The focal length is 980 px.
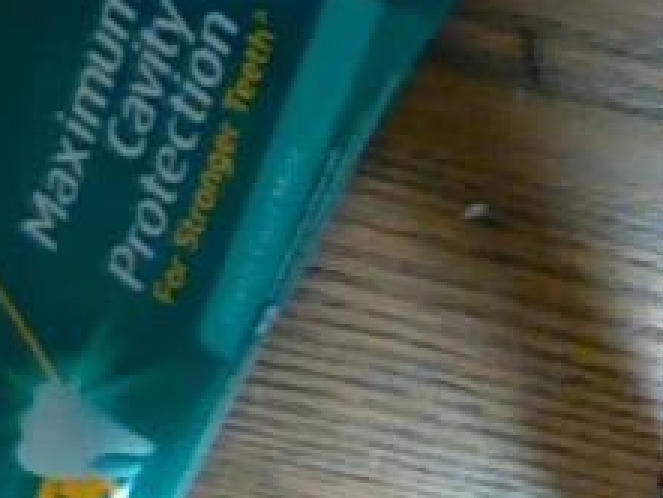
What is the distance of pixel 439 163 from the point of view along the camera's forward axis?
83mm

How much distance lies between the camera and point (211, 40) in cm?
6.3

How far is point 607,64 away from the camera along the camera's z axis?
0.08m

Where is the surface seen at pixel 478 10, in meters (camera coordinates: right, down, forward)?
(0.011, -0.019, 0.078)

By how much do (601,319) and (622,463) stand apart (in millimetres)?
16

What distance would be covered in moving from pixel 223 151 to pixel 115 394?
0.064 feet

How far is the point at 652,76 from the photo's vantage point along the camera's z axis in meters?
0.08

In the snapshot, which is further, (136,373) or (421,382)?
(421,382)

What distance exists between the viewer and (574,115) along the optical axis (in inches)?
3.27

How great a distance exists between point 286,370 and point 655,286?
0.03m

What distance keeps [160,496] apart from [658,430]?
0.162 feet

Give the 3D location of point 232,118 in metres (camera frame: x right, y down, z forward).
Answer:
(-0.007, -0.009, 0.065)

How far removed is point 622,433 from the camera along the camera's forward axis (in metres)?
0.10

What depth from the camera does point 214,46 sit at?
6.3 cm

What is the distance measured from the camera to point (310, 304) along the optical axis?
0.288 ft

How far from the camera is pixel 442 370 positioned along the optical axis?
0.304 ft

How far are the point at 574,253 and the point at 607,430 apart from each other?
0.02 m

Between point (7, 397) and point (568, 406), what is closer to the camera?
point (7, 397)

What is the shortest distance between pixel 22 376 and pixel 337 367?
0.104 feet

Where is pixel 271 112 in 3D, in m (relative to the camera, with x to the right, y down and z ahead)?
(-0.004, -0.009, 0.065)

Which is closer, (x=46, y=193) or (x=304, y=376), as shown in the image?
(x=46, y=193)
